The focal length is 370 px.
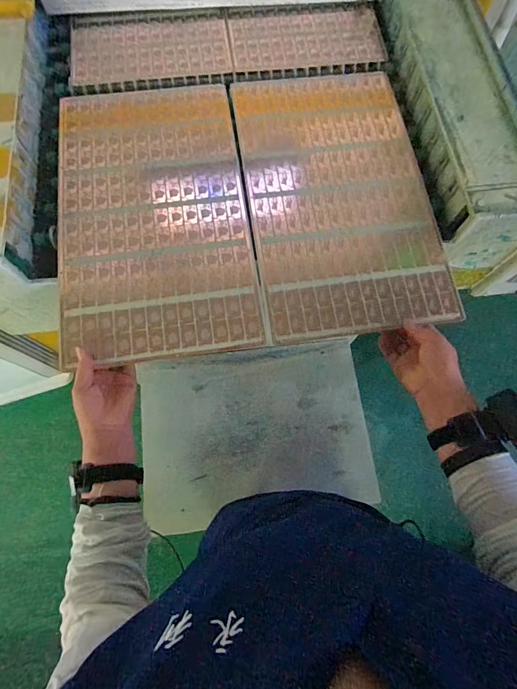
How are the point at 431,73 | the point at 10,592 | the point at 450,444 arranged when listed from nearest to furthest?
the point at 450,444 → the point at 431,73 → the point at 10,592

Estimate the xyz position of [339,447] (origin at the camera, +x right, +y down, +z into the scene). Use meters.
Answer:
(0.214, 0.273, 0.976)

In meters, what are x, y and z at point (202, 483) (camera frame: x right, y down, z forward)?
(-0.143, 0.353, 0.939)

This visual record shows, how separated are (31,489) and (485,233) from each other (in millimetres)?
1658

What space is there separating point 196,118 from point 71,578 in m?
0.721

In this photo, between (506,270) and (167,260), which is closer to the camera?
(167,260)

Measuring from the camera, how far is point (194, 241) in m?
0.592

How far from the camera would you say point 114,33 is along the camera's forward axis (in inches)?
28.32

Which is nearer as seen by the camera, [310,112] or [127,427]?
[127,427]

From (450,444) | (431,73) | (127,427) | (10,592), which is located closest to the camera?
(450,444)

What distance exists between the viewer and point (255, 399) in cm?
101.5

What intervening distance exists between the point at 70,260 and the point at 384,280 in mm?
490

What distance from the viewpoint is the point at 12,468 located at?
56.36 inches

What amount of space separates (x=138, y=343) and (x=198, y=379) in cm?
47.3

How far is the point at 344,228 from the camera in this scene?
608 millimetres

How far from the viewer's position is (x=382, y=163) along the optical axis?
0.651 metres

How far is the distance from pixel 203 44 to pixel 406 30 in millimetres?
384

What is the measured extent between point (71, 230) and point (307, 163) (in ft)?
1.343

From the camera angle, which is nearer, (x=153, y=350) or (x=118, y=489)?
(x=118, y=489)

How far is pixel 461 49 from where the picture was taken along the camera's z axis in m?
0.669

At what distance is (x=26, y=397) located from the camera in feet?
4.905

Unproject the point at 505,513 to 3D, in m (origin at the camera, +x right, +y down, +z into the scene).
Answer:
(0.261, 0.178, 0.390)

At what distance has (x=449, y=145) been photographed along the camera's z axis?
608mm
